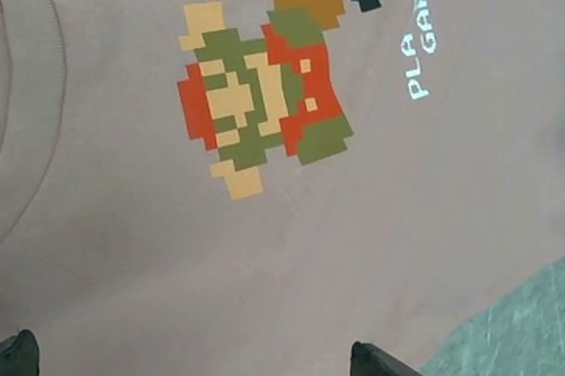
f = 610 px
the t-shirt located at (212,145) depth along approach from the gripper tips - 0.161 metres
lateral gap from the jaws to the t-shirt located at (212,145) - right by 0.002 metres
